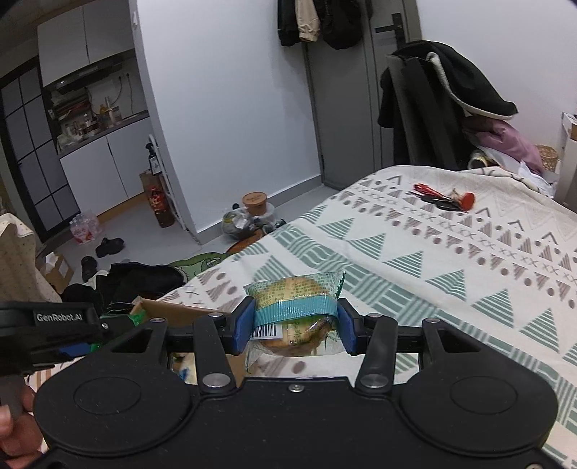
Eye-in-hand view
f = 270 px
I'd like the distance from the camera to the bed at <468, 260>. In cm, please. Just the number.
38.4

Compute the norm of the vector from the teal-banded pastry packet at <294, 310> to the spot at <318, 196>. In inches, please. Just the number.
64.9

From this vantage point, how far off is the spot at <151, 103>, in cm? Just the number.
107.5

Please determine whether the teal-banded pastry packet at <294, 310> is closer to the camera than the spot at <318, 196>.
Yes.

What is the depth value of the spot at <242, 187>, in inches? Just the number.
59.5

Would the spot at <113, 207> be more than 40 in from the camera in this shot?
Yes.

